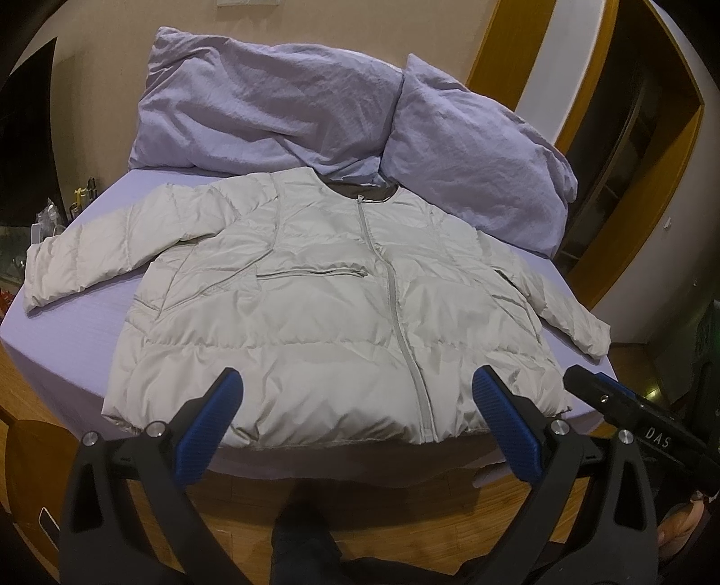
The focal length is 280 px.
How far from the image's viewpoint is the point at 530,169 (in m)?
0.554

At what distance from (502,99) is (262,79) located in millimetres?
612

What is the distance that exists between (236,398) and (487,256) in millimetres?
511

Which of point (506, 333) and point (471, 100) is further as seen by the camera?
point (471, 100)

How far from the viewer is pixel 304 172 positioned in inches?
21.08

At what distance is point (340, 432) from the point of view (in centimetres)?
19.4

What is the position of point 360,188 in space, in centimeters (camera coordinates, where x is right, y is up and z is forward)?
(0.4, 22.8, 57.1)

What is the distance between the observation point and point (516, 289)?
17.66 inches

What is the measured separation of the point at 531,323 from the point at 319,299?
0.350 meters

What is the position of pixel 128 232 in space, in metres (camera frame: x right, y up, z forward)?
(-0.353, 0.094, 0.308)

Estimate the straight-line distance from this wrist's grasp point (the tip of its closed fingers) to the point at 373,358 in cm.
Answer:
11.5

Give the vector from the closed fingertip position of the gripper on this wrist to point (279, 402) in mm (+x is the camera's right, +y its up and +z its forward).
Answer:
(-59, -46, 58)

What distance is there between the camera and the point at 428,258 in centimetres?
41.6

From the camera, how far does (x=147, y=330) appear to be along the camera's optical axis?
0.214 meters

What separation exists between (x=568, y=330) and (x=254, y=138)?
2.525 ft

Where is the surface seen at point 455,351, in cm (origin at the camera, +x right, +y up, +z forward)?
(10.5, -6.3, 28.4)

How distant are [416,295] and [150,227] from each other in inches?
15.13

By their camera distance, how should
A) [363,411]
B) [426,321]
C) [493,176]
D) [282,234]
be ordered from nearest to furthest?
1. [363,411]
2. [426,321]
3. [282,234]
4. [493,176]

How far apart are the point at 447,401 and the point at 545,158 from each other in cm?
74.4

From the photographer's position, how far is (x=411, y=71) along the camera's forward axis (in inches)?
18.59

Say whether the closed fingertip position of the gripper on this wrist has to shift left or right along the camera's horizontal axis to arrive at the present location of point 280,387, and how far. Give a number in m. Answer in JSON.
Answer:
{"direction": "left", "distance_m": 0.060}

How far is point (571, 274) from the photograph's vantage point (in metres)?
1.383

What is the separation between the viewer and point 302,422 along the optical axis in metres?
0.186

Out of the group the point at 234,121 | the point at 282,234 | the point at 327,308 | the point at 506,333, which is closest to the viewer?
the point at 327,308

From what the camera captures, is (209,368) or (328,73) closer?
(209,368)

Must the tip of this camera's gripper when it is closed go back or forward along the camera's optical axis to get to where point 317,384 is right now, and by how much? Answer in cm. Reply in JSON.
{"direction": "forward", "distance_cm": 7.4}
